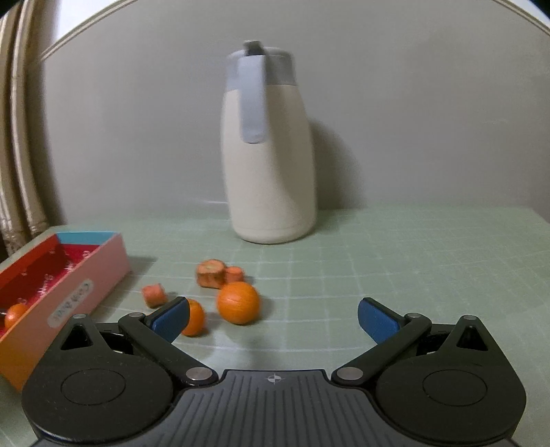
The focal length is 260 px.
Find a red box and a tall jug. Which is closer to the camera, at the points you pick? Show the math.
Red box: pixel (82, 271), depth ≈ 22.3 cm
Tall jug: pixel (271, 151), depth ≈ 29.6 cm
Comparison: 22.3 < 29.6
Closer to the camera: red box
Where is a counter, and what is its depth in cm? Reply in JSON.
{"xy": [395, 261], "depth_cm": 28.8}
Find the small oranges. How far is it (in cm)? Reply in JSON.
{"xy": [237, 303], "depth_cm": 20.9}
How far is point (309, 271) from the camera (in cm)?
29.0
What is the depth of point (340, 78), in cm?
38.0
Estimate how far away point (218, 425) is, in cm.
4.0
